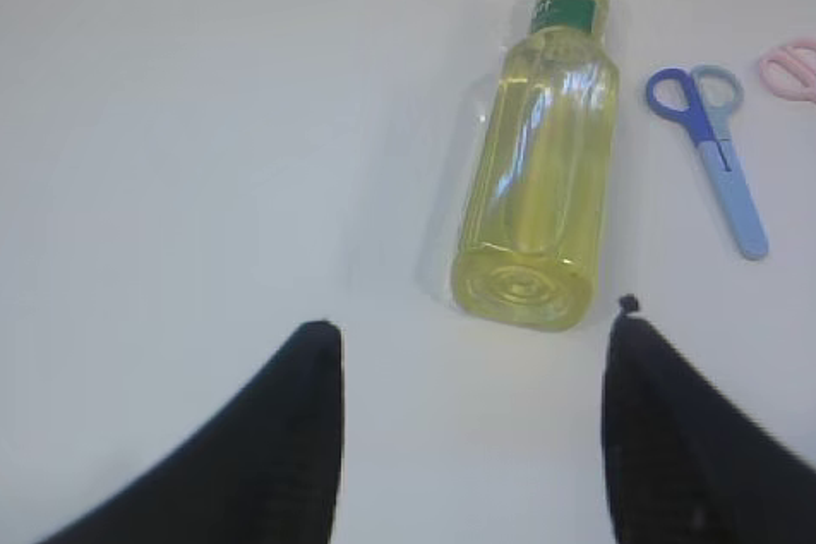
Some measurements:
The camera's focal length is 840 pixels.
Input: A tool is carried from the blue scissors at pixel (703, 119) straight over to the bottle at pixel (523, 270). Does it head right or left in the picture?
Output: left
Input: If you stuck a marker halfway between the blue scissors at pixel (703, 119) and the bottle at pixel (523, 270), which side of the marker would the blue scissors at pixel (703, 119) be on, left or right?
Output: right
